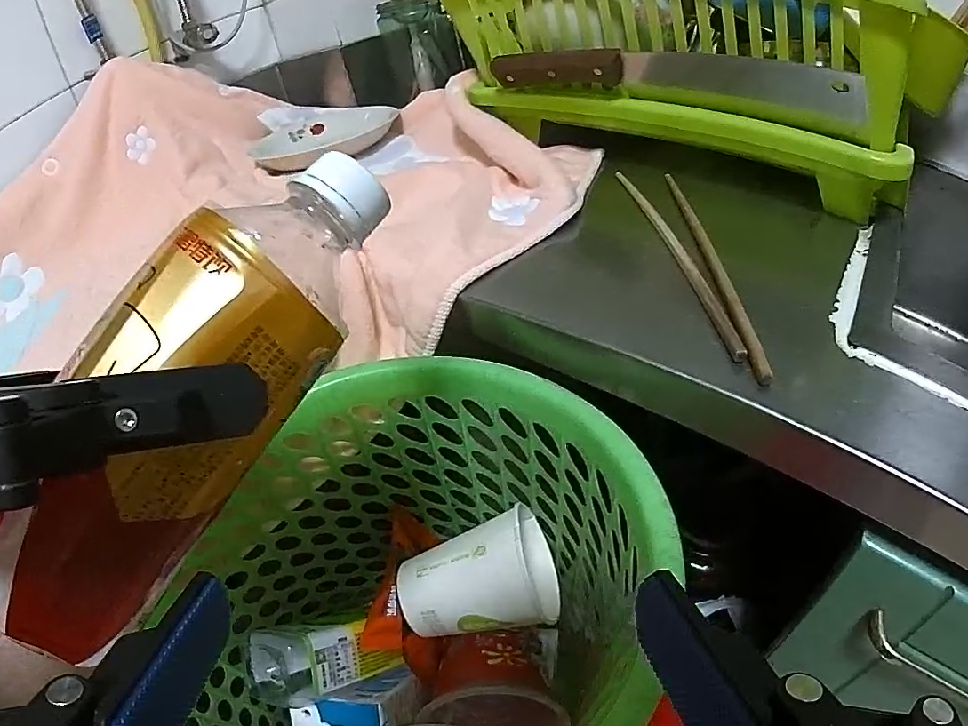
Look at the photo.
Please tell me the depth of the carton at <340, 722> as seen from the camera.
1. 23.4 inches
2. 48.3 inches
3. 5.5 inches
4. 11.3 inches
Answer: 4
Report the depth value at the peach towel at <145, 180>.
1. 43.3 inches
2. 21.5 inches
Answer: 2
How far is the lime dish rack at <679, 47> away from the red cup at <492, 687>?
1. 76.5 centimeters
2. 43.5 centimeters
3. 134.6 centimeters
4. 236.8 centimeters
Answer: 2
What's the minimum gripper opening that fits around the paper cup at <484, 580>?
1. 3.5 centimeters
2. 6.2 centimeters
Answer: 2
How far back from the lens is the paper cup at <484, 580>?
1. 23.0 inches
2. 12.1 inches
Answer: 2
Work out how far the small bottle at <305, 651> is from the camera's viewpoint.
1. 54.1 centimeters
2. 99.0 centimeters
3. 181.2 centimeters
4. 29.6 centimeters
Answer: 4
